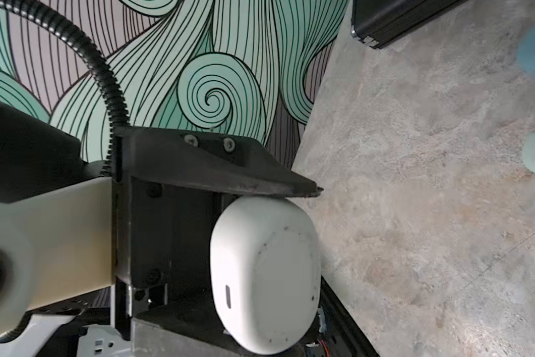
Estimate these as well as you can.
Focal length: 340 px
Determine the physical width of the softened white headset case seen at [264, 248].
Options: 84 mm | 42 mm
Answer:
42 mm
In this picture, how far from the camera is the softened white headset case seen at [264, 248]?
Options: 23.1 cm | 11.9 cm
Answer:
11.9 cm
